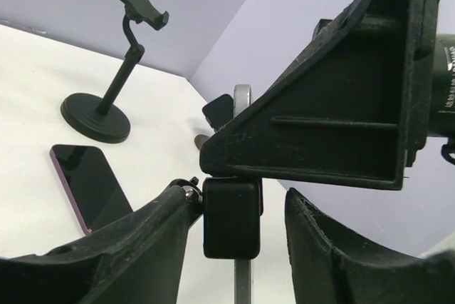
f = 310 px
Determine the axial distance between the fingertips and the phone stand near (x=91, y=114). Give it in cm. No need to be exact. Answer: 28
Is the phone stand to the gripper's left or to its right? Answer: left
